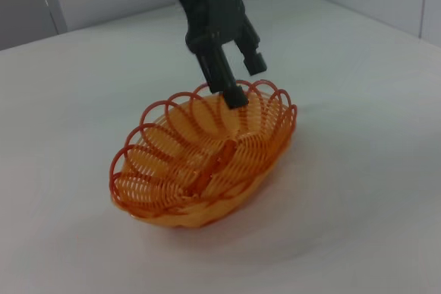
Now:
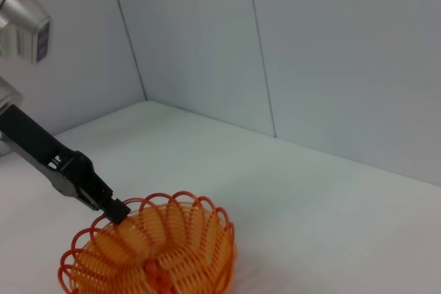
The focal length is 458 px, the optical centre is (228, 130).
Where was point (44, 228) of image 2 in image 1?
[169, 88]
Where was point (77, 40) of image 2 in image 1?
out of view
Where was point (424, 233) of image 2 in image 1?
out of view
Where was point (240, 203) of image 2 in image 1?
[372, 100]
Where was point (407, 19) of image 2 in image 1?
out of view
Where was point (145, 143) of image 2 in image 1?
[270, 24]
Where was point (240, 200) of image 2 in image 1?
[373, 96]
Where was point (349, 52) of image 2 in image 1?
out of view
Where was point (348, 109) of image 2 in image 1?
out of view
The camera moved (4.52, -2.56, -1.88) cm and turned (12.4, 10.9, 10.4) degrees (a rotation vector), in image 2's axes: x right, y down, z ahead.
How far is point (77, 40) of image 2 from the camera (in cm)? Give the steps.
In image 1: out of view, so can't triangulate
Estimated depth ≈ 86.6 cm
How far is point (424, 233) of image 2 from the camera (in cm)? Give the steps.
In image 1: out of view, so can't triangulate
Estimated depth ≈ 41.1 cm
